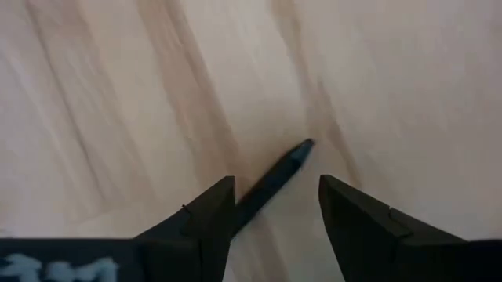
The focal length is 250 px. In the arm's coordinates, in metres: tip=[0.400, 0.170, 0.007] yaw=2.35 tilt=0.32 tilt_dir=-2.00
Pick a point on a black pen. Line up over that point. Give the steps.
Black pen: pixel (292, 159)
Spot straight below the gripper: (277, 181)
Gap right in the image: about 0.007 m
Gap up in the image: about 0.010 m
Image right, in the arm's axes = (cos(yaw), sin(yaw)) = (cos(2.35), sin(2.35)) = (-0.703, 0.711)
Image up, in the arm's axes = (-sin(yaw), cos(yaw)) = (-0.711, -0.703)
Move = gap right * image right + gap up * image up = 0.007 * (-0.703, 0.711) + 0.010 * (-0.711, -0.703) = (-0.012, -0.002) m
Goal = tip + move = (0.400, 0.170) + (-0.012, -0.002) = (0.388, 0.168) m
Length of the move = sqrt((-0.012)^2 + (-0.002)^2) = 0.012 m
Lined up to begin with (within 0.02 m)? 0.012 < 0.02, so yes
